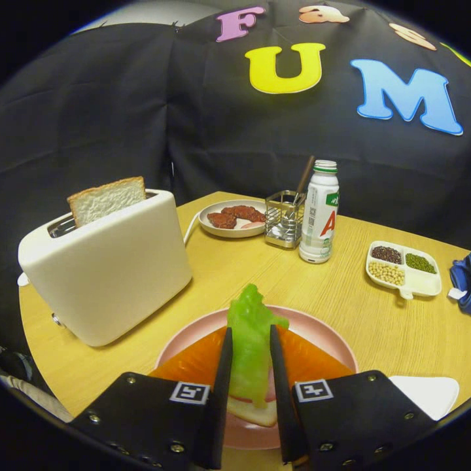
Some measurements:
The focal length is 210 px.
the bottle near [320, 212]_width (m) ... 0.05
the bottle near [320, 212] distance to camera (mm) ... 340
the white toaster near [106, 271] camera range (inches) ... 8
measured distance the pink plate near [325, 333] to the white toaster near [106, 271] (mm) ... 271
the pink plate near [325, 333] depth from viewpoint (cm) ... 23
